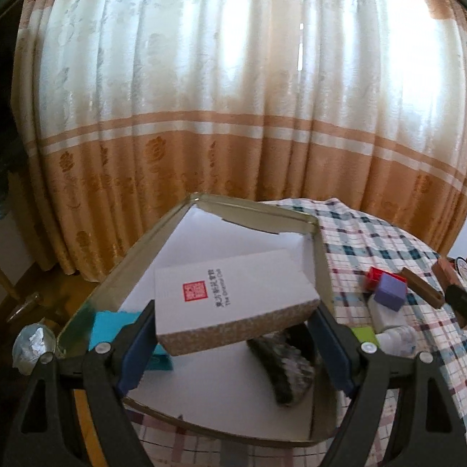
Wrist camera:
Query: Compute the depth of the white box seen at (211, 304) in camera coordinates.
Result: 9.5 cm
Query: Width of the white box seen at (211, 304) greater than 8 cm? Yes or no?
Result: No
